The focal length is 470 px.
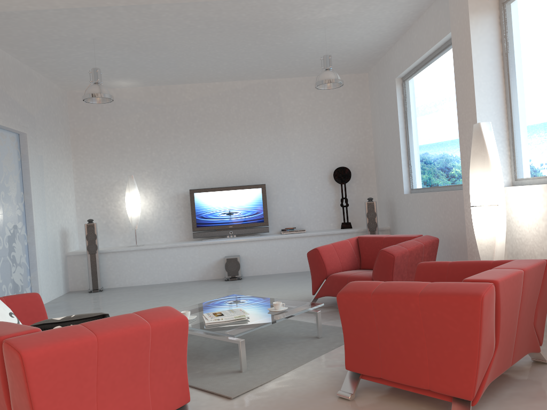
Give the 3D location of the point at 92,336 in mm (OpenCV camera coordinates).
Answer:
(-828, 603, 2168)

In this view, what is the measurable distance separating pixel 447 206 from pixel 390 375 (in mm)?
3551

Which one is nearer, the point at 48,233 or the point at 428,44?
the point at 428,44

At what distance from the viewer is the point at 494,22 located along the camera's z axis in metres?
4.56

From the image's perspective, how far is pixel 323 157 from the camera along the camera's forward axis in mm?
8791

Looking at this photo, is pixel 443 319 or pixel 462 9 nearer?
pixel 443 319

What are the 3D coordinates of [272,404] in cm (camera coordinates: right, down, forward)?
(-1, 121, 286)

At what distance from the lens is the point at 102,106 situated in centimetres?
854

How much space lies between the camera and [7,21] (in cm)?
537

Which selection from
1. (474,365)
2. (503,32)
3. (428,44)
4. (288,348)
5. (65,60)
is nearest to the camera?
(474,365)

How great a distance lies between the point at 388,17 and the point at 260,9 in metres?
1.75

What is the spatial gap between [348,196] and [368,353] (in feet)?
20.1

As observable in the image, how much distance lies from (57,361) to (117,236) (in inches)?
268

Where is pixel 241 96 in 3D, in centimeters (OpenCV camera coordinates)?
(-59, -199, 870)

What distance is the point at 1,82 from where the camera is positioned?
20.2ft

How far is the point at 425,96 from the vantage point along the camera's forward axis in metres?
6.56

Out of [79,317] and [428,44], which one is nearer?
[79,317]

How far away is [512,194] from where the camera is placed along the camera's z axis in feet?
14.4

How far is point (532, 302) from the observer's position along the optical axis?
2.85 m

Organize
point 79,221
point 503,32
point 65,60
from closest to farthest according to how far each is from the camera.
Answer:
1. point 503,32
2. point 65,60
3. point 79,221

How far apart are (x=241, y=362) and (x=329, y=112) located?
6224 millimetres

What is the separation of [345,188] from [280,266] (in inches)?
73.3

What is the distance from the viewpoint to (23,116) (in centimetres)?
672
